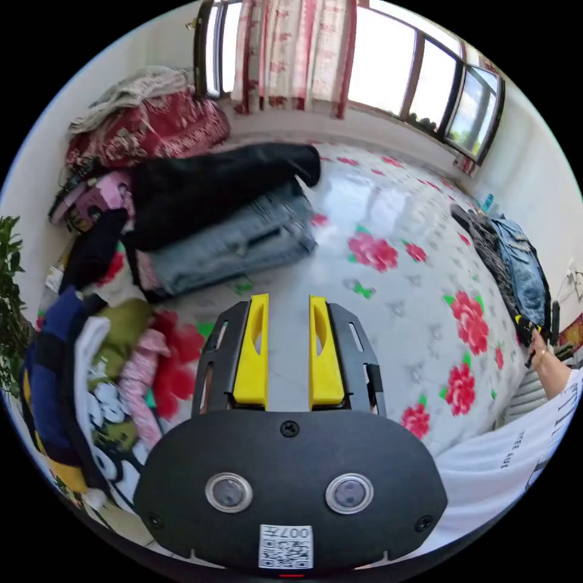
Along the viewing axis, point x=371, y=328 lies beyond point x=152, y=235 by 0.123 m.
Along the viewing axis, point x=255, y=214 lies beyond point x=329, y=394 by 0.182 m.
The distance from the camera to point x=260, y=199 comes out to 0.262 m.
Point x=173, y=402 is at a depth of 0.217 m.
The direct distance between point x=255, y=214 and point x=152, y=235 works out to 0.165 m.
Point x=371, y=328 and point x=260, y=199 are 0.316 m apart.
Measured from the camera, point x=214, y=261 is 0.250 m away.
